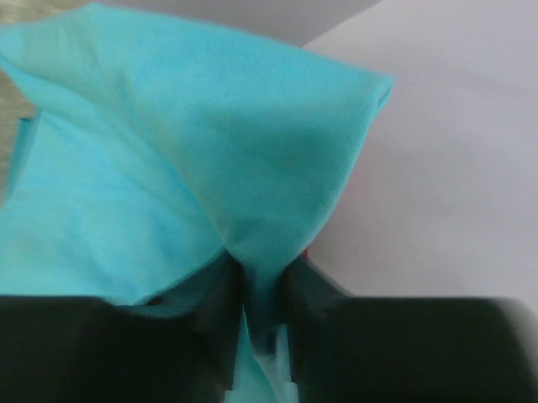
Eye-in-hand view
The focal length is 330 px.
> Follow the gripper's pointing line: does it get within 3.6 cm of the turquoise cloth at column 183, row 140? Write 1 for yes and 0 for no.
0
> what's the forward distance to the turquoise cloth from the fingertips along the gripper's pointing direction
Something like 2.1 cm.
